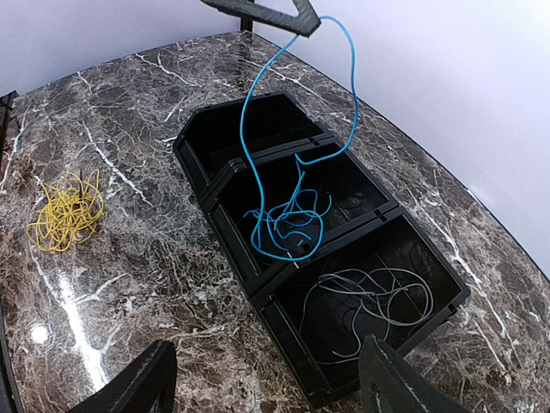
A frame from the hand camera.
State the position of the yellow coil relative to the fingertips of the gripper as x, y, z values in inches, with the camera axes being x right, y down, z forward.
(-10.4, -1.7, 9.6)

